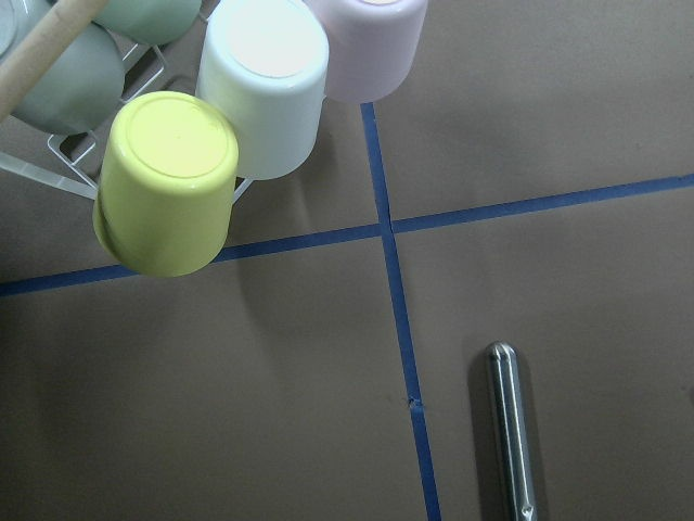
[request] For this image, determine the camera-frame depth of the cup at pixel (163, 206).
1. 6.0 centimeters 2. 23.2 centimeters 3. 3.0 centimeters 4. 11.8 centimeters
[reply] 2. 23.2 centimeters
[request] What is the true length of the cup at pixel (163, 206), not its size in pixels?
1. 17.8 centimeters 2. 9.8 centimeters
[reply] 2. 9.8 centimeters
